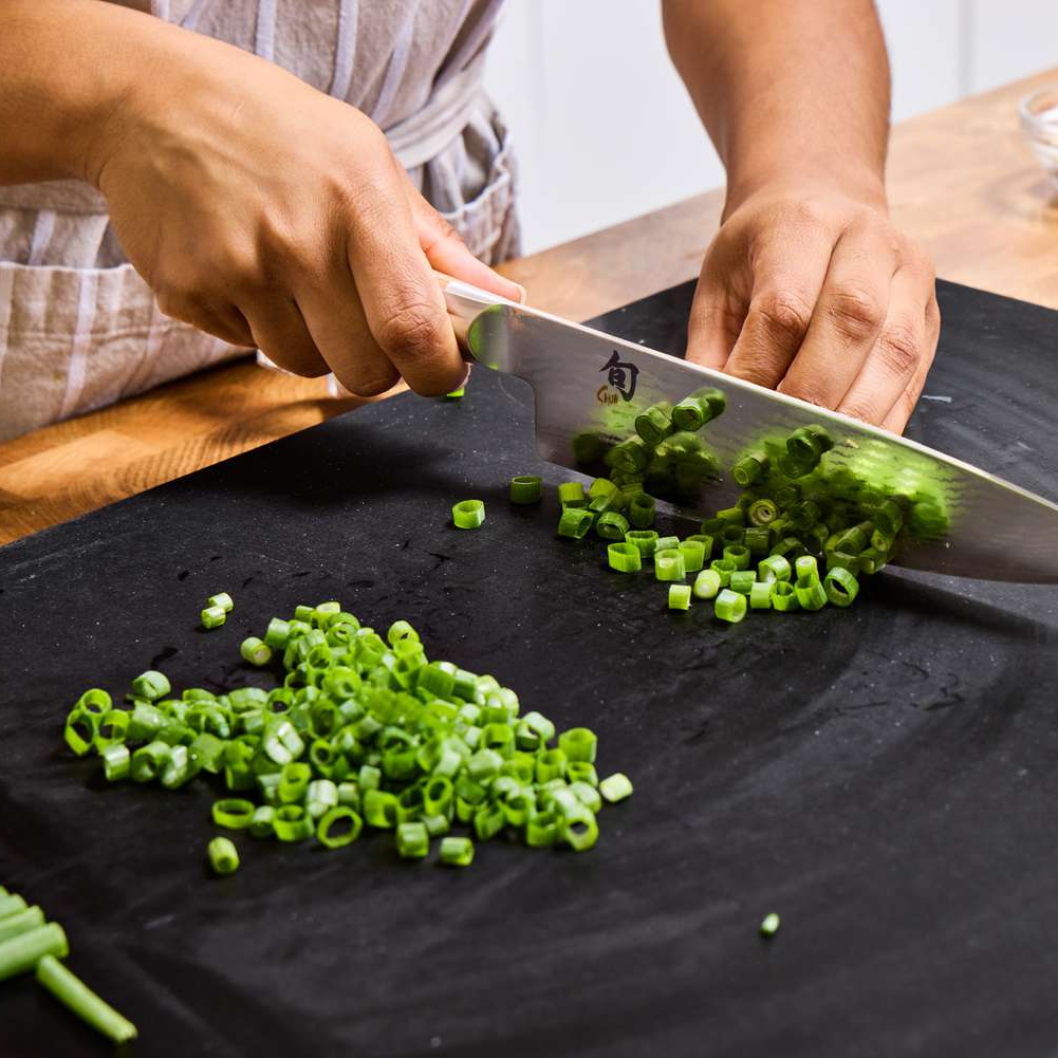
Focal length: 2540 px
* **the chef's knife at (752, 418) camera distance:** 74.2 cm
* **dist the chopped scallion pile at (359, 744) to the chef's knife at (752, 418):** 15.8 cm
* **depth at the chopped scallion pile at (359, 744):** 66.4 cm
